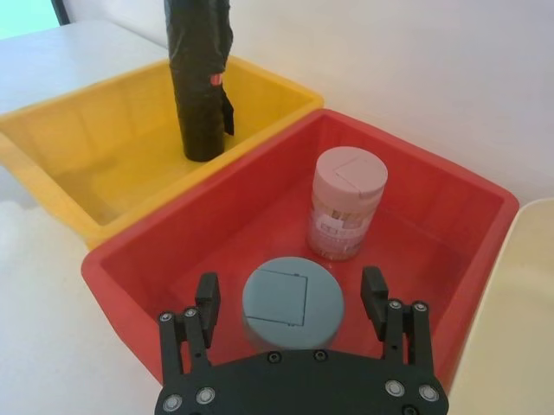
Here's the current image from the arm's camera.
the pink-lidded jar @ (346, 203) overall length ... 8.8 centimeters
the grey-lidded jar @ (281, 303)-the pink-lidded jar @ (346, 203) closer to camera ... The grey-lidded jar
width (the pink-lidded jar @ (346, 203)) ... 4.6 centimeters
